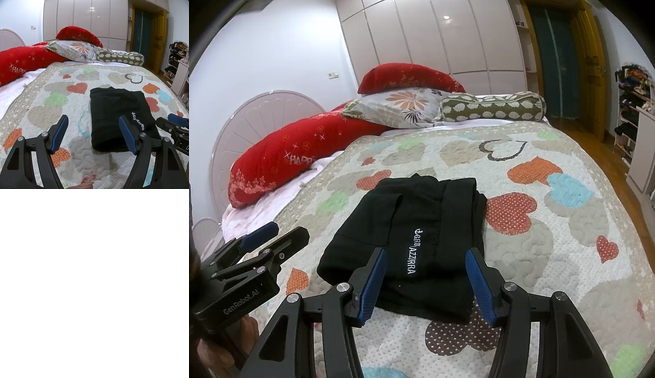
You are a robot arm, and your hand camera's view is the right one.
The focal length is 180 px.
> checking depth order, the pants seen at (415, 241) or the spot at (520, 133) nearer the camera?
the pants seen at (415, 241)
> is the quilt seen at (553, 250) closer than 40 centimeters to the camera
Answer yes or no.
yes
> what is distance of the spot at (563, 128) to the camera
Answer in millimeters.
about 1749 millimeters
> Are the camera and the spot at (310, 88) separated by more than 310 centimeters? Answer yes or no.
no
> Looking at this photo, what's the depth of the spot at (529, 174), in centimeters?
about 28.5 centimeters
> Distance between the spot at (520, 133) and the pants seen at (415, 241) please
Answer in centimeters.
about 44.9 centimeters
